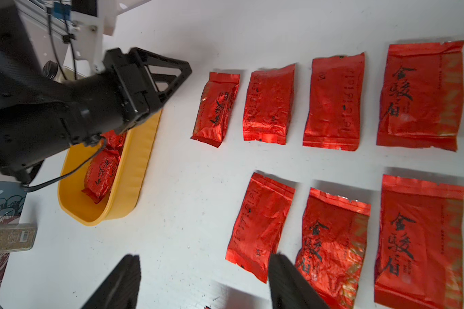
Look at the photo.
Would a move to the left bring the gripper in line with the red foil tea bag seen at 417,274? no
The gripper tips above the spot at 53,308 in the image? yes
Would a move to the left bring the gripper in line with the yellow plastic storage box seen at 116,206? yes
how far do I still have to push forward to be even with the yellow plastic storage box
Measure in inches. 8.2 in
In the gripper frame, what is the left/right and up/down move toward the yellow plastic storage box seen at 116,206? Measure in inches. left 5.3 in / down 6.4 in
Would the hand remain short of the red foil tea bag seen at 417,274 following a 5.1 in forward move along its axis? no
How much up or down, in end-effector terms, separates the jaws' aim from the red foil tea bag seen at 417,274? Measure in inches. down 3.7 in
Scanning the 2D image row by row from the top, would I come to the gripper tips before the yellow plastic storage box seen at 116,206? no
